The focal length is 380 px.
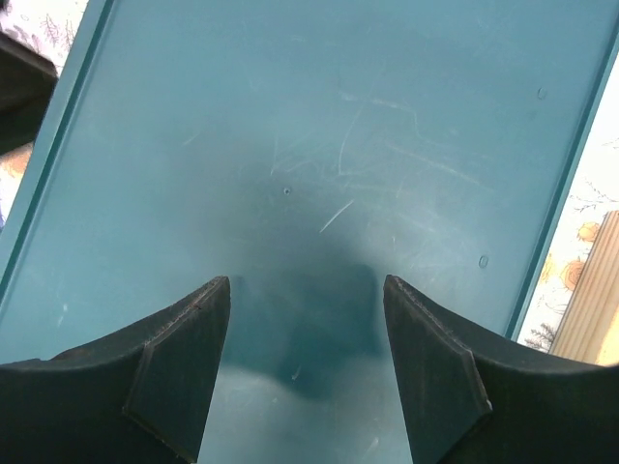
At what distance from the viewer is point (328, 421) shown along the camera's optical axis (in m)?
0.167

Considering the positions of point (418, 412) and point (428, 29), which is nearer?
point (418, 412)

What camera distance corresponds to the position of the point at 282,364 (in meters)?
0.169

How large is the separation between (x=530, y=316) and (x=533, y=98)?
0.728 feet

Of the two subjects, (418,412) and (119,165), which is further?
(119,165)

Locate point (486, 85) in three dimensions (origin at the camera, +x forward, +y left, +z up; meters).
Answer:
(0.169, -0.080, 0.068)

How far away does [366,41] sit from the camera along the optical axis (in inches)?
6.73

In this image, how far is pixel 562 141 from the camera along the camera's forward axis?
16.8 centimetres

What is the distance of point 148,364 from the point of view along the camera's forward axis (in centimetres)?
7.5

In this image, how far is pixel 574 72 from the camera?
0.552 feet

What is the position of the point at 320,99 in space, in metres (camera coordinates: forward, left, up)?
(0.171, -0.005, 0.062)

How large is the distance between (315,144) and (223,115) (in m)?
0.044

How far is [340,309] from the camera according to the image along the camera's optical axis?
0.553ft

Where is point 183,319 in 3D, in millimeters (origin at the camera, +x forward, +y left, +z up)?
(98, 33, -22)

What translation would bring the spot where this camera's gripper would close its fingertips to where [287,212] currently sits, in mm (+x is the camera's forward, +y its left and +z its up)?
(21, 9, 30)

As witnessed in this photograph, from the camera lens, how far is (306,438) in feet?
0.549

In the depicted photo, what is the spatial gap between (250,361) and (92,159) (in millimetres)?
117

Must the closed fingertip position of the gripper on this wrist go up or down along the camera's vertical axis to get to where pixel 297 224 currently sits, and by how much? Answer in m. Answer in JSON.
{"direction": "up", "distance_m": 0.024}

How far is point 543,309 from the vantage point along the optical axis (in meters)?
0.323

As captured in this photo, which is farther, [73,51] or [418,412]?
[73,51]

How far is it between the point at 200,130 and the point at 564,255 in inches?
12.43

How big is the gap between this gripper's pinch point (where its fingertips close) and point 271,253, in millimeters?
29

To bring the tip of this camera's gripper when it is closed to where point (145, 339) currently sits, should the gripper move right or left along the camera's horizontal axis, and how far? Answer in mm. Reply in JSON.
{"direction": "left", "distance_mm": 35}

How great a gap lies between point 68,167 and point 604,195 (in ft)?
1.298

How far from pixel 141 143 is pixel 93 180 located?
1.10 inches
